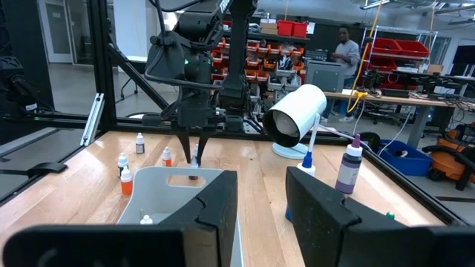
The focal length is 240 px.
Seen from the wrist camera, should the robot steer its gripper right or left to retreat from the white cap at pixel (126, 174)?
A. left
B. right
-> B
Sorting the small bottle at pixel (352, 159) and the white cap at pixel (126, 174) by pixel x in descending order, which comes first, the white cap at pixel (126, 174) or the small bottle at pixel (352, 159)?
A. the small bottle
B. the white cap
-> A
